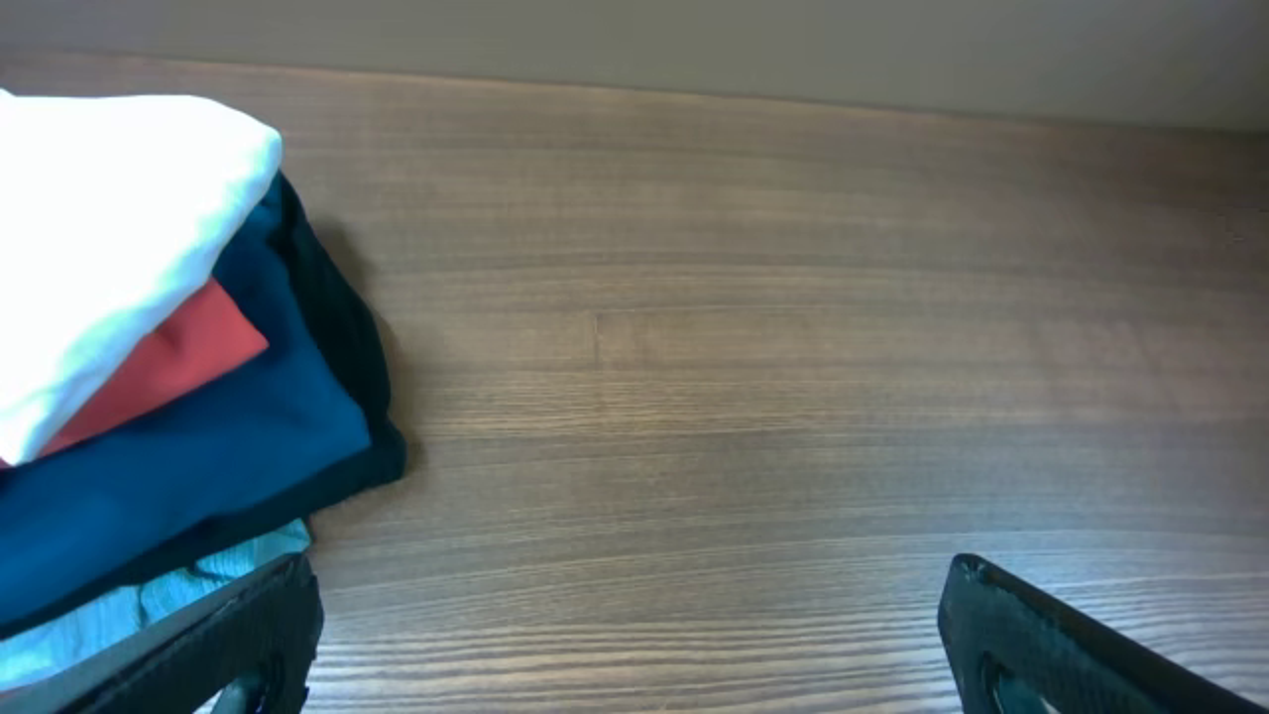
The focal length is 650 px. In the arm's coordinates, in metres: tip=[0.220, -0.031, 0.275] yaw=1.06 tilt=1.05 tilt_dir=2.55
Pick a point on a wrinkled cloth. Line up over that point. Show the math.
Wrinkled cloth: at (342, 328)
Where the gripper would land: below the image
Offset right in the image ≈ -0.145 m
Offset up in the image ≈ 0.204 m
Image right, in the arm's axes = (cos(yaw), sin(yaw)) = (cos(1.06), sin(1.06)) = (0.489, 0.872)
Image up, in the arm's axes = (-sin(yaw), cos(yaw)) = (-0.872, 0.489)
Move = offset right × image right + offset up × image up = -0.145 × (0.489, 0.872) + 0.204 × (-0.872, 0.489) = (-0.249, -0.027) m
New position = tip + move = (0.220, -0.031) + (-0.249, -0.027) = (-0.029, -0.058) m
Length of the move = √((-0.249)² + (-0.027)²) = 0.250 m
Lined up before the move (within 0.02 m)? 0.250 ≥ 0.02, so no
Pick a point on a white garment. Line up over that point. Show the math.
White garment: at (133, 171)
Where the gripper would land: below the image
Offset right in the image ≈ -0.198 m
Offset up in the image ≈ 0.187 m
Image right, in the arm's axes = (cos(yaw), sin(yaw)) = (cos(1.06), sin(1.06)) = (0.489, 0.872)
Image up, in the arm's axes = (-sin(yaw), cos(yaw)) = (-0.872, 0.489)
Move = offset right × image right + offset up × image up = -0.198 × (0.489, 0.872) + 0.187 × (-0.872, 0.489) = (-0.260, -0.081) m
New position = tip + move = (0.220, -0.031) + (-0.260, -0.081) = (-0.040, -0.112) m
Length of the move = √((-0.260)² + (-0.081)²) = 0.272 m
Lined up before the move (within 0.02 m)? 0.272 ≥ 0.02, so no
